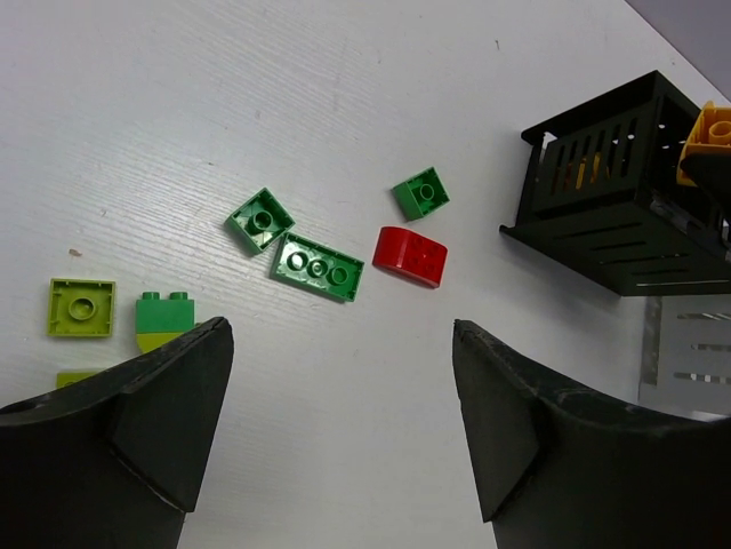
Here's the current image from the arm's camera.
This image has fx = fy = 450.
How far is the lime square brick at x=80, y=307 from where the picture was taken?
25.5 cm.
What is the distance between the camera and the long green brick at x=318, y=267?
33.0 cm.
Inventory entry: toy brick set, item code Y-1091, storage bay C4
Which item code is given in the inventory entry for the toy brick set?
Y-1091
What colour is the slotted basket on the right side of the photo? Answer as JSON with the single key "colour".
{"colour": "black"}
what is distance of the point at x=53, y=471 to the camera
6.3 cm.
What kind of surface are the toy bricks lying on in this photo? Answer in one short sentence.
They are lying on a pale, flat surface with a faint grain pattern.
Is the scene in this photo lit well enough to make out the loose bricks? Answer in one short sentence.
Yes, the scene is lit well enough to see the loose bricks clearly.
